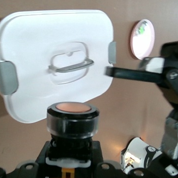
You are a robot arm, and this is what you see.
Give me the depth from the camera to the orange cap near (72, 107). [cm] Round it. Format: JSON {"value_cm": 14}
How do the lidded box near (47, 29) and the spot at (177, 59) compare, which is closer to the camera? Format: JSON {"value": "spot at (177, 59)"}
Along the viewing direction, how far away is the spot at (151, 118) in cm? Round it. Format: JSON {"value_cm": 119}
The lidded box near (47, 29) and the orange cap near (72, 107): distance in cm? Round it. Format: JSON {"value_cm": 31}
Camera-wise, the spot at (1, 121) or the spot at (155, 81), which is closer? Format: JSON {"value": "spot at (155, 81)"}
